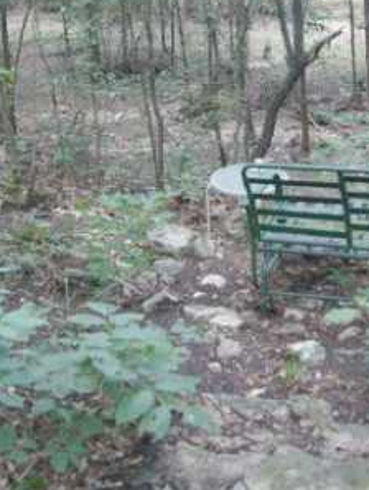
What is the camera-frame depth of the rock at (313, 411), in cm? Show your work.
Edges: (290, 411), (333, 411)
True size across the view ≈ 21.5 cm
Size in pixels = 333 - 290 = 43 px
Focal length ≈ 730 px
Depth = focal length × true size / size in pixels = 730 × 21.5 / 43 = 365.0 cm
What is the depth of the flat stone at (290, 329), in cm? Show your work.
Edges: (270, 329), (306, 328)
True size across the view ≈ 23.8 cm
Size in pixels = √((306 - 270)² + (329 - 328)²) = 36 px
Depth = focal length × true size / size in pixels = 730 × 23.8 / 36 = 482.6 cm
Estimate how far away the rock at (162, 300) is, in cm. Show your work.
Edges: (140, 309), (176, 295)
True size across the view ≈ 27.1 cm
Size in pixels = √((176 - 140)² + (309 - 295)²) = 39 px
Depth = focal length × true size / size in pixels = 730 × 27.1 / 39 = 507.3 cm
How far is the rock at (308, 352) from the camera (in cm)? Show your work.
Edges: (286, 352), (326, 352)
True size across the view ≈ 23.9 cm
Size in pixels = 326 - 286 = 40 px
Depth = focal length × true size / size in pixels = 730 × 23.9 / 40 = 436.2 cm
